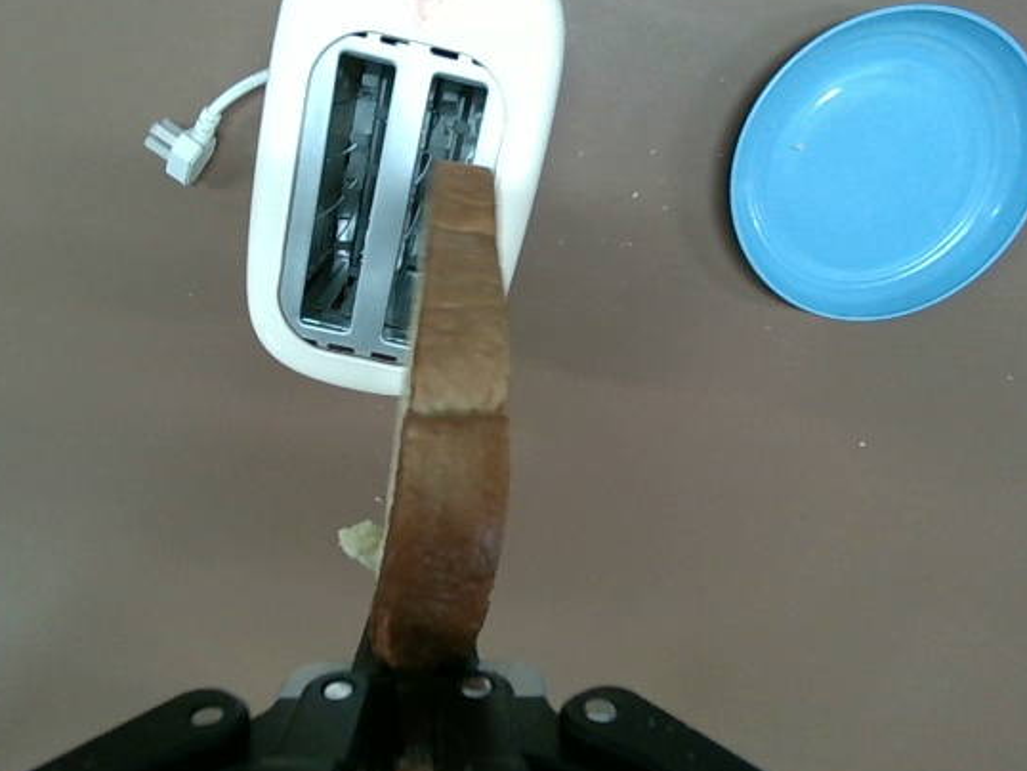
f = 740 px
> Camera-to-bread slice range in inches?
5.1
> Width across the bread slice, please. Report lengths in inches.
0.8
